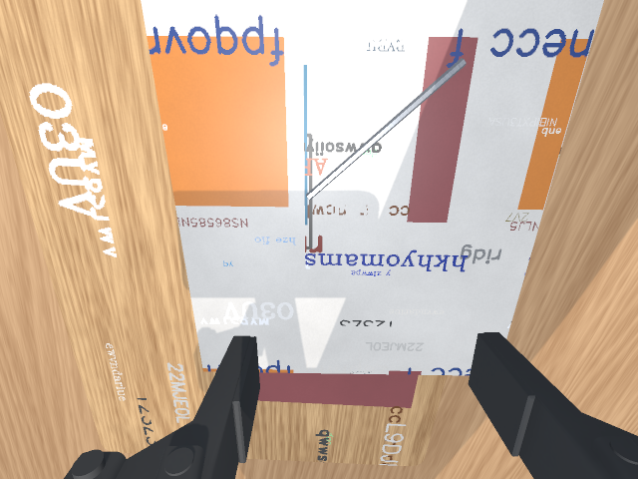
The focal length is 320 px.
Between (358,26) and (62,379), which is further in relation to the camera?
(62,379)

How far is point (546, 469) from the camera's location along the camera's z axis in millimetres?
68

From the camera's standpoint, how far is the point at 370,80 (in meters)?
0.121

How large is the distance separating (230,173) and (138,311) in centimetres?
10.7

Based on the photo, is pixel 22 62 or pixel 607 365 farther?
pixel 607 365

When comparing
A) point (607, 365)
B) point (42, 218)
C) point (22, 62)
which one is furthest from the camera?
point (607, 365)

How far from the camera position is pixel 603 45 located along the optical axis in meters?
0.134

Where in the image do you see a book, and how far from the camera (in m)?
(394, 213), 0.141 m

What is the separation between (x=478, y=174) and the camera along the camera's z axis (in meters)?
0.134

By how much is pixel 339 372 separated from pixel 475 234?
101 millimetres

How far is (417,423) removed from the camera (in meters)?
0.216

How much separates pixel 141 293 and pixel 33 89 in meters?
0.106

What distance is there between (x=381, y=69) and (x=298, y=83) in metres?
0.031

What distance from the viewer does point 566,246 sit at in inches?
6.63

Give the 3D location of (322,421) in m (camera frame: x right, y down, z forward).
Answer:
(0.002, 0.122, 0.216)

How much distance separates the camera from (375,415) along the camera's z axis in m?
0.213

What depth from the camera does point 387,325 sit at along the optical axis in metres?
0.164

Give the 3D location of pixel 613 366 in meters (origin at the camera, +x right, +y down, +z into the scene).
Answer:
(0.182, 0.078, 0.199)
